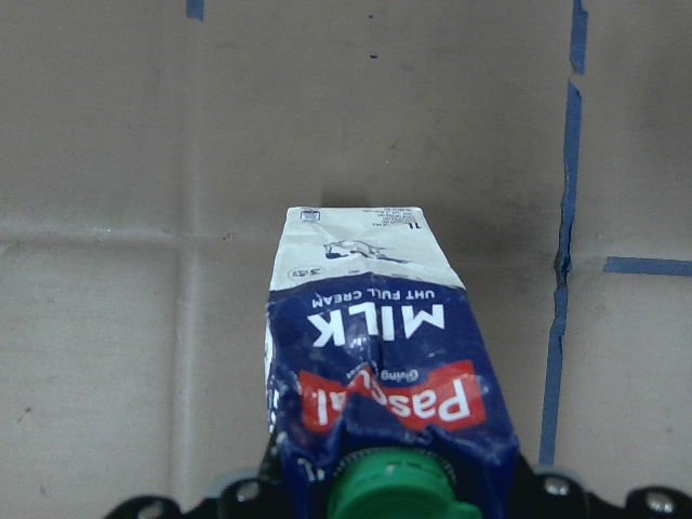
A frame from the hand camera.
Estimate depth: point (539, 231).
(A) 31.3 cm
(B) 19.5 cm
A

Give me the depth of point (594, 328).
(A) 72.4 cm
(B) 48.0 cm
(C) 31.8 cm
C

how far away is point (314, 129) from the camera in this shot
(A) 100.8 cm
(B) 67.5 cm
(C) 45.1 cm
(D) 30.2 cm
D

